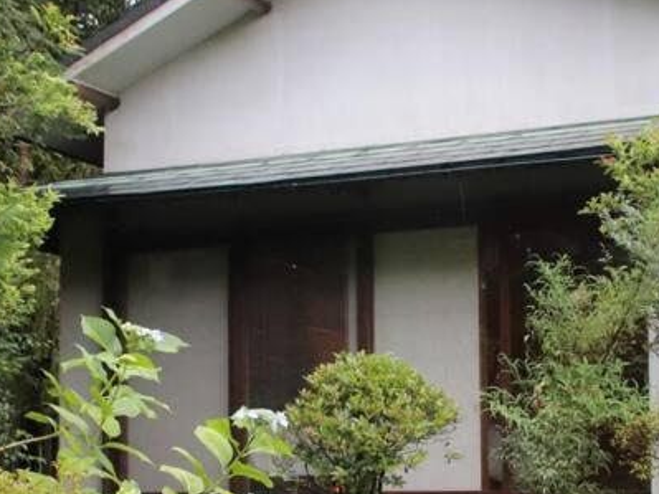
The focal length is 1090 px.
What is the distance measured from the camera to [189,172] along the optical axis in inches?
362

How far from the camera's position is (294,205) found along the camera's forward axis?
907cm

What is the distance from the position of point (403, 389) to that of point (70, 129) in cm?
418

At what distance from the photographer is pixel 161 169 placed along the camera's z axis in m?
9.63

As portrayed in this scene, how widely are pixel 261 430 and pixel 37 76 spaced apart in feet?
7.56

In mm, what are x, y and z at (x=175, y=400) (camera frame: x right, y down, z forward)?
(-1347, 1349, 9461)

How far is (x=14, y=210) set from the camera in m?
5.40

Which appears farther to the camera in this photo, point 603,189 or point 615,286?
point 603,189

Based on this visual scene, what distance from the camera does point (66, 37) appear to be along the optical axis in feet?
23.7

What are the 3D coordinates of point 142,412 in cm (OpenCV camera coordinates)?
(-83, 73, 478)

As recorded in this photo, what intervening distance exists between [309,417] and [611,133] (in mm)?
3165

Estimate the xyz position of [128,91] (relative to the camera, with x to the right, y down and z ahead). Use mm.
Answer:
(-1833, -1397, 10046)

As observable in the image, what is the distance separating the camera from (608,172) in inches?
287

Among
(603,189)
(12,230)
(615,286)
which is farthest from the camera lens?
(603,189)

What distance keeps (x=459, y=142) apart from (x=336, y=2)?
77.1 inches

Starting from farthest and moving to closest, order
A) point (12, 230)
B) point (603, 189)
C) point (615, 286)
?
point (603, 189) > point (615, 286) > point (12, 230)

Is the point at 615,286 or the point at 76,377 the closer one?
the point at 615,286

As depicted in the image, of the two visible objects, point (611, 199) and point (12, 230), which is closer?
point (12, 230)

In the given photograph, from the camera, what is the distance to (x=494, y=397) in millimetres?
7795

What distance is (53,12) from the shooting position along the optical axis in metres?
6.86

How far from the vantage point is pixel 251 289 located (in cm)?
931

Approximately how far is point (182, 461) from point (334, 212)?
256 centimetres

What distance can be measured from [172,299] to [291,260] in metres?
1.19
